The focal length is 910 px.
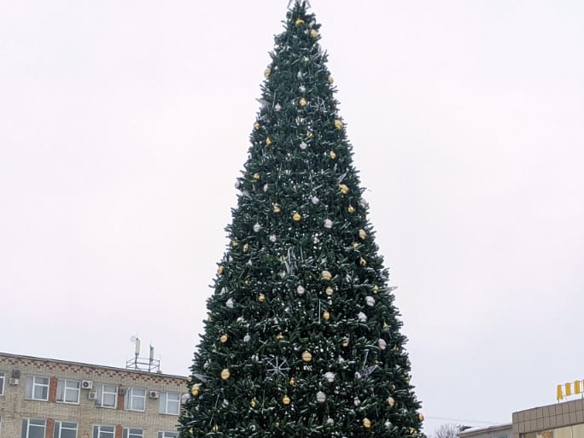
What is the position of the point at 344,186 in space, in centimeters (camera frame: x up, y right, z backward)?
(58, 97, -1688)

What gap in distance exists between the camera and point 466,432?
52.3 metres

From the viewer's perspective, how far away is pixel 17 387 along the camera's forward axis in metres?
54.1

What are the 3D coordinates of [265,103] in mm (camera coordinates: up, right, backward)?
(2203, -492, -18058)

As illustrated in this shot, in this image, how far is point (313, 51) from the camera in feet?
60.2

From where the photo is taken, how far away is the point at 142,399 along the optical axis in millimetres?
58329

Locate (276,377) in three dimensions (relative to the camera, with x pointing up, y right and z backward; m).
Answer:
(-2.66, -0.27, -15.11)

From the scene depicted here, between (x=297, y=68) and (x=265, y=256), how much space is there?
400 cm

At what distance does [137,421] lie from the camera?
189ft

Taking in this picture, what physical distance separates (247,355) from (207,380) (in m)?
0.88

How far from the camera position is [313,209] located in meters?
16.7

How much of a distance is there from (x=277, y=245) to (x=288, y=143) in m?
2.10

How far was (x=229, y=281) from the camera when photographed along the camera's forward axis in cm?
1640

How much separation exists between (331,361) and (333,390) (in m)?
0.50

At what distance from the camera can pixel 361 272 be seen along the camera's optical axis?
53.3 ft

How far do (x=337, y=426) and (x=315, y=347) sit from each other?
1399mm

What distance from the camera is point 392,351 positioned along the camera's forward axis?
15.9m

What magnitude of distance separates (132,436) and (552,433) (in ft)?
86.7
